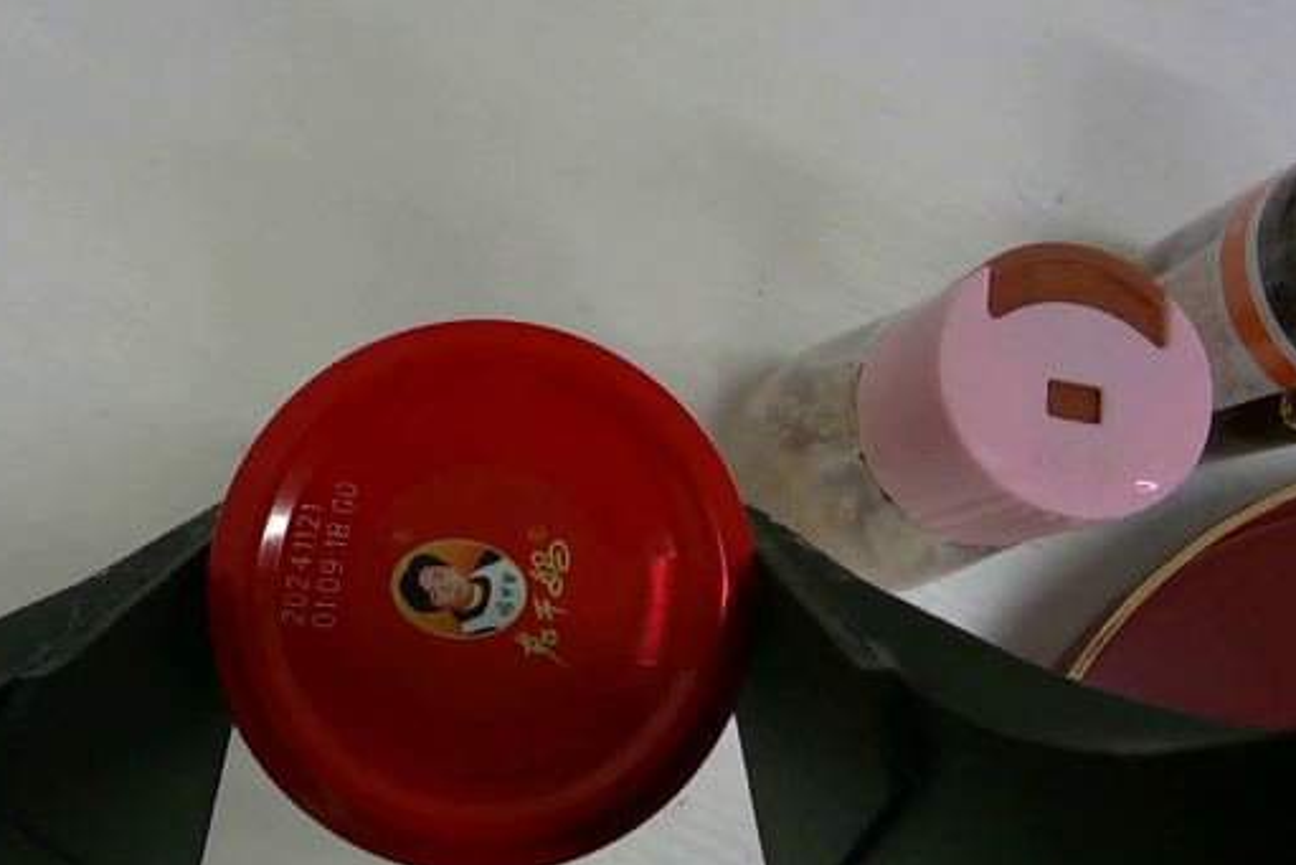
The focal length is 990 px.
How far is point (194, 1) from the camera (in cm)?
28.3
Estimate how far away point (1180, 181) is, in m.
0.291
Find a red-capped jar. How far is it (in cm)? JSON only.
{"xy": [480, 579], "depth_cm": 11.8}
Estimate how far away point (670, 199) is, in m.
0.278
